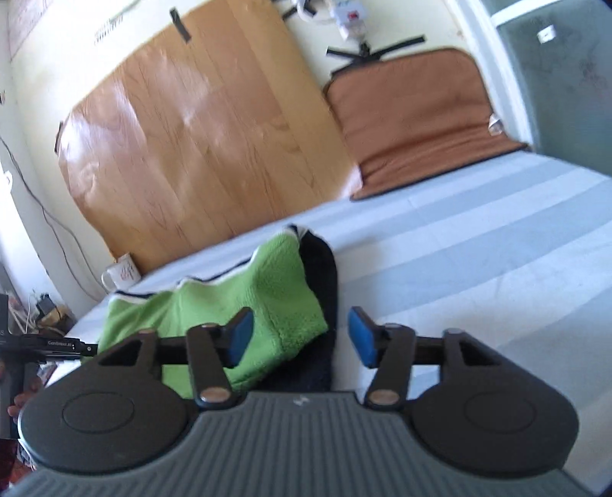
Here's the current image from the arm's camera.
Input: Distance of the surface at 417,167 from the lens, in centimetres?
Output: 49 centimetres
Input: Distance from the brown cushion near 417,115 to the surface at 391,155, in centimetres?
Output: 9 centimetres
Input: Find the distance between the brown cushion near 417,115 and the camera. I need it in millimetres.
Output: 459 millimetres
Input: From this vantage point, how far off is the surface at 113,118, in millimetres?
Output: 550 millimetres
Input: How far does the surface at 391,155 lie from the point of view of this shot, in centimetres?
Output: 50 centimetres
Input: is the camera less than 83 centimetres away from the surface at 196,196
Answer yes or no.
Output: yes
